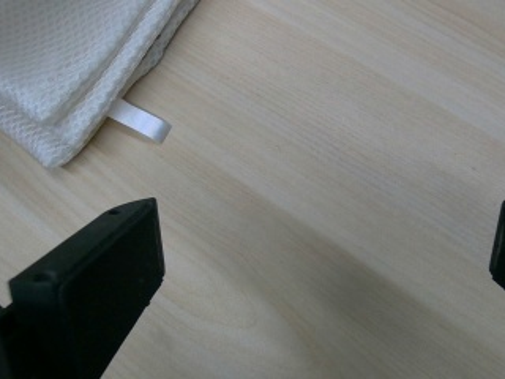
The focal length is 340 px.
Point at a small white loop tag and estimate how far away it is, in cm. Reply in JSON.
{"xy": [139, 122], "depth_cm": 16.8}
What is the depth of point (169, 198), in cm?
16.3
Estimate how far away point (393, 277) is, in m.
0.149
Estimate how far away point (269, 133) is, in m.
0.165
